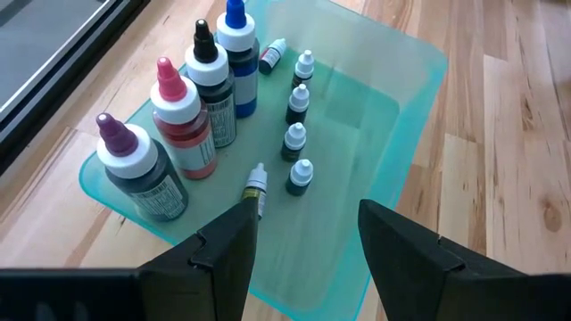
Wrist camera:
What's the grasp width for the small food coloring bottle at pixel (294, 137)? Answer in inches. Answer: 0.7
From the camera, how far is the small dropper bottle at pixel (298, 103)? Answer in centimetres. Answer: 25.7
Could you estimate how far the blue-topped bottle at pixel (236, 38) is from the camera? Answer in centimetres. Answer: 20.4
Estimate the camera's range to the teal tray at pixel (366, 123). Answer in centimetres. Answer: 29.7
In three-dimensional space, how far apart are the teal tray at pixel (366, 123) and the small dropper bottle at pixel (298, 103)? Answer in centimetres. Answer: 8.2
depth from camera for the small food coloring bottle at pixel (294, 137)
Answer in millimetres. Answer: 240
